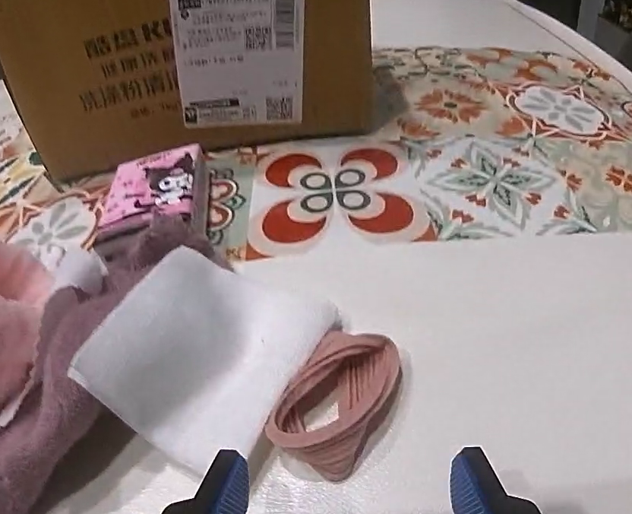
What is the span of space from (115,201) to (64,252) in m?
0.053

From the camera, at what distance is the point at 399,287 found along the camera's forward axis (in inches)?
7.74

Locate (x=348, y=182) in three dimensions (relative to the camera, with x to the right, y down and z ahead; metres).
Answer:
(0.017, -0.041, 0.256)

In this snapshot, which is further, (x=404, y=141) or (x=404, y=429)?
(x=404, y=141)

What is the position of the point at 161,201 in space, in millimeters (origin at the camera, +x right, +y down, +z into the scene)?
(-73, -28, 215)

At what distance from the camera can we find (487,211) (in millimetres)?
229

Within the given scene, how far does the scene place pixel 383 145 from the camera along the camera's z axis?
0.281m

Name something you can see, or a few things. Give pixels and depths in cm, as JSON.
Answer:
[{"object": "tissue pack", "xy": [156, 187], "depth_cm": 22.4}, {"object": "box", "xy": [188, 39], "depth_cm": 23.9}, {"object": "white cloth", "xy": [205, 360], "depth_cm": 16.0}]

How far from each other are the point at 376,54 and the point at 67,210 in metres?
0.294

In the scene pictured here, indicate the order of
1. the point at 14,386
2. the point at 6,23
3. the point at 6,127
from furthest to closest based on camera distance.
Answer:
1. the point at 6,127
2. the point at 6,23
3. the point at 14,386

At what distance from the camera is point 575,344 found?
0.167 m

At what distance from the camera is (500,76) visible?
1.184 feet

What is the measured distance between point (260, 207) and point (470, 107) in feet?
0.576

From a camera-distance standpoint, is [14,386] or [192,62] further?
[192,62]

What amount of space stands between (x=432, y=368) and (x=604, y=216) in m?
0.143

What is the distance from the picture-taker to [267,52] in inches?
9.81

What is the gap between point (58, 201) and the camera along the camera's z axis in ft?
0.944

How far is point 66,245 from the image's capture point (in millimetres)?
249
